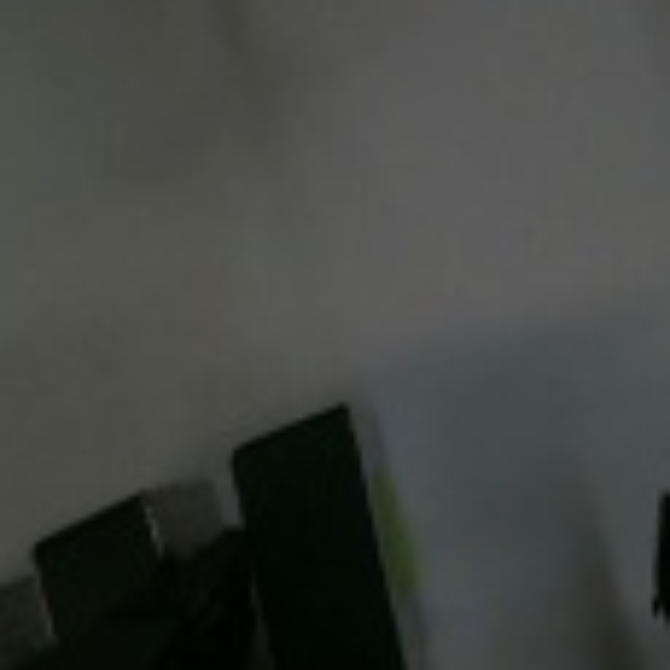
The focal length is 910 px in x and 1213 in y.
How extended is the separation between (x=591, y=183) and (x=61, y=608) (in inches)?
4.68

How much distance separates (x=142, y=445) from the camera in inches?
7.83

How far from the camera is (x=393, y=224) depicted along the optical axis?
193mm

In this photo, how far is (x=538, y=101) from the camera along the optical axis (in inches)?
7.45

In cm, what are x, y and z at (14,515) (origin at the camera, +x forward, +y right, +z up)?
(20.3, -6.9, -3.0)

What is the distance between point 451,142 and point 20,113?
0.095 m

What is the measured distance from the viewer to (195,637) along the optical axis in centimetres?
11.7

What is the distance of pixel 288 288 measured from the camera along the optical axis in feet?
0.643

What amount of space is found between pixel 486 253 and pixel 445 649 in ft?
0.204

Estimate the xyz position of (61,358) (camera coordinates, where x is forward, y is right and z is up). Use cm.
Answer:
(20.4, -5.9, -0.4)

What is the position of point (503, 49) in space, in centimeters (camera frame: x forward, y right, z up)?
(19.1, 3.5, 4.4)

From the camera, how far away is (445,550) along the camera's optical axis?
18.6 cm

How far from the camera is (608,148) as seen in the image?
186mm

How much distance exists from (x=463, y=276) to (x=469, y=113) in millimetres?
25

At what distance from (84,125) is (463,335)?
89 mm

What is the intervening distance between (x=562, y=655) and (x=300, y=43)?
111 mm

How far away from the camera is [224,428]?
19.6 centimetres

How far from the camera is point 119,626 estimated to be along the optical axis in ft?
0.359
